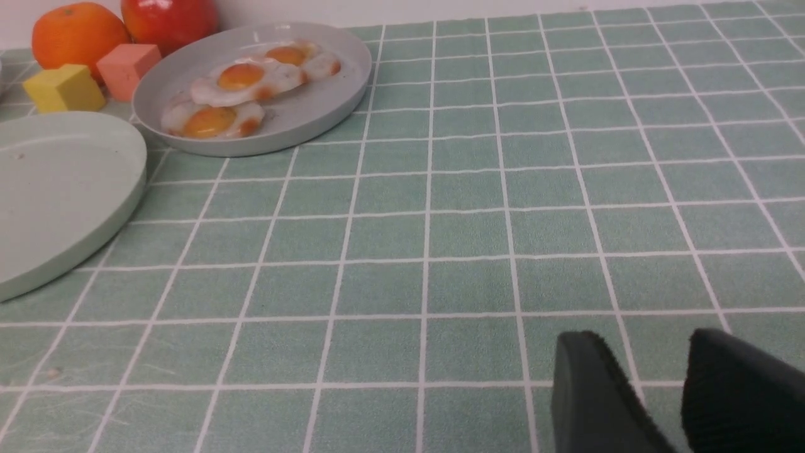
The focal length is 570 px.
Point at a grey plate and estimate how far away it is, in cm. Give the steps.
Pixel: (314, 107)
Opposite edges: (135, 112), (371, 68)
Span in the image = √((371 − 135)² + (112 − 68)²) = 240 px
True span ≈ 18.8 cm
Distance = focal length × true span ÷ span in the image = 570 × 18.8 ÷ 240 = 44.6 cm
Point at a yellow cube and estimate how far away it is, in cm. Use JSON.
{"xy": [63, 89], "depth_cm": 45.3}
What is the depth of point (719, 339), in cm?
10.0
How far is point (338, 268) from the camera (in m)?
0.328
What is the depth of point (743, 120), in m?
0.388
